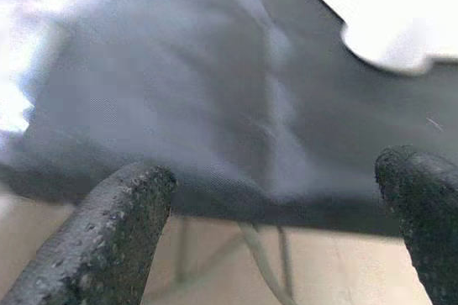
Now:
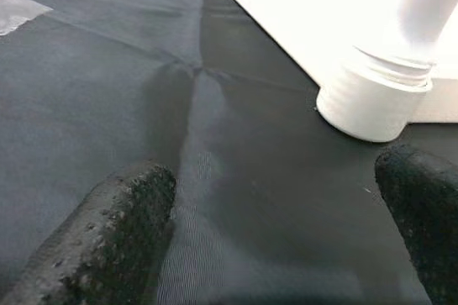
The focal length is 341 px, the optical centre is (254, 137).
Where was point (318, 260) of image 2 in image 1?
hidden
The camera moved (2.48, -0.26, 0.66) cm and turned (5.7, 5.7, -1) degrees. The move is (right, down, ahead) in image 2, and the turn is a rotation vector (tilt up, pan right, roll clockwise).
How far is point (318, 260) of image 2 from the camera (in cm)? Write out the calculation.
Same point in image 1: hidden, so can't triangulate
Depth: about 12.8 cm
